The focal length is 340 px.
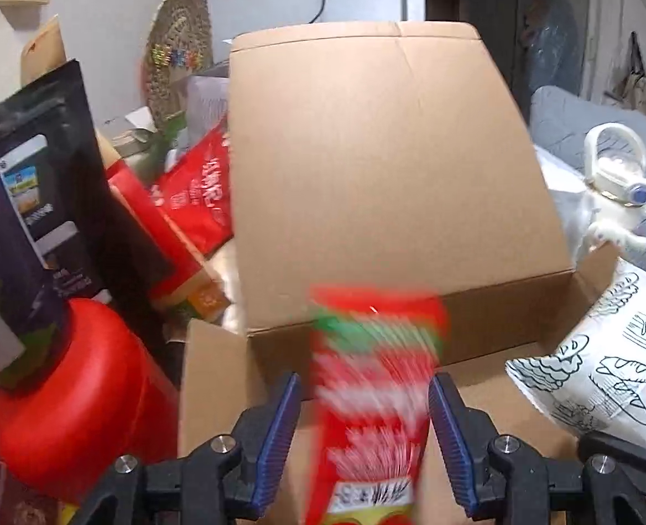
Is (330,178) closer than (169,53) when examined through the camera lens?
Yes

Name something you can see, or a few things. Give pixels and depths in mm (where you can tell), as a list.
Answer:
- red snack packet [369, 431]: 104 mm
- black pouch [53, 193]
- red container [70, 398]
- open cardboard box [391, 182]: 207 mm

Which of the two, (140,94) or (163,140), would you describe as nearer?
(163,140)

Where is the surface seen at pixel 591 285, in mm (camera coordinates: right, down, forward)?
(188, 12, 185)

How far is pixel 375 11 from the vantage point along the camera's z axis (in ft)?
2.024

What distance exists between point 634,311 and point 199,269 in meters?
0.226

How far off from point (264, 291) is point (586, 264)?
22.2 cm

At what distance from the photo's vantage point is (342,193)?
204mm

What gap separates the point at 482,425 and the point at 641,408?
60mm

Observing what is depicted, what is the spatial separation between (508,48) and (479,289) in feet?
9.777

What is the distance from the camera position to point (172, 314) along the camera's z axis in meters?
0.208

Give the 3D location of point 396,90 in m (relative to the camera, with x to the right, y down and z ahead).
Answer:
(0.051, -0.128, 0.224)

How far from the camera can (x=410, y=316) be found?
0.122 meters

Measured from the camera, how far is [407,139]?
0.214 metres

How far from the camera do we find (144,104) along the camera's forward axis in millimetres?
548

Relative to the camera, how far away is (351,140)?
0.698 ft

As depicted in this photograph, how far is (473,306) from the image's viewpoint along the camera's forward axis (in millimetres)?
202

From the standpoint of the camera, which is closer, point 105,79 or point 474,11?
point 105,79
